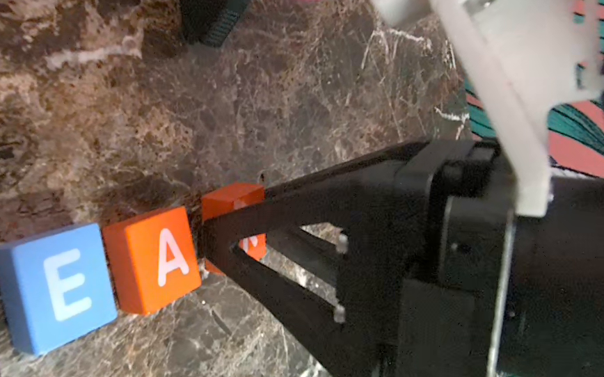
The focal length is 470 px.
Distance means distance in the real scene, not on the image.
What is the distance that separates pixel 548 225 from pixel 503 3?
5.4 cm

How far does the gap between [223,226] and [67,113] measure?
63 millimetres

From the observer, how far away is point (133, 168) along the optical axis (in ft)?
0.547

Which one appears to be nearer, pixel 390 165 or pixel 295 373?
pixel 390 165

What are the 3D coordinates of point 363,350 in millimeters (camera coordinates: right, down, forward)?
(15, 42, 132)

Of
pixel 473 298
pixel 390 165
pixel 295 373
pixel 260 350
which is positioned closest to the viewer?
pixel 473 298

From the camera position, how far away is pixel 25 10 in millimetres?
136

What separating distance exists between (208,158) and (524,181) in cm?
12.2

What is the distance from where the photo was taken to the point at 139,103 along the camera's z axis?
17.2cm

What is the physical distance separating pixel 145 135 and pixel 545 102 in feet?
0.415

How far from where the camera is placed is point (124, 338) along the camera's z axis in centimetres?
15.6

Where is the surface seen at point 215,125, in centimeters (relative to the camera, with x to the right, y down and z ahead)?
(-4.0, -2.6, 20.9)

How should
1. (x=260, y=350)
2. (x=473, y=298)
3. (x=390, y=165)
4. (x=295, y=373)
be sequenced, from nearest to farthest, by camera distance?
(x=473, y=298), (x=390, y=165), (x=260, y=350), (x=295, y=373)

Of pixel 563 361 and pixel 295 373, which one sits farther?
pixel 295 373

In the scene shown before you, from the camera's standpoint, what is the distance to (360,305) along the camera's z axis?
0.428 feet

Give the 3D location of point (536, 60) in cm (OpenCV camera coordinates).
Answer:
(5.7, -3.0, 13.7)

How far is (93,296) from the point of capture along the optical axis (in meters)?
0.132

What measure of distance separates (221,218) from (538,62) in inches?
3.89

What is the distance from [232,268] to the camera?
15.9 cm

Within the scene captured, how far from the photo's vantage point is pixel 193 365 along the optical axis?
0.184m

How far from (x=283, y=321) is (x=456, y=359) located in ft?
0.169

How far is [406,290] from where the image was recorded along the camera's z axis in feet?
0.382
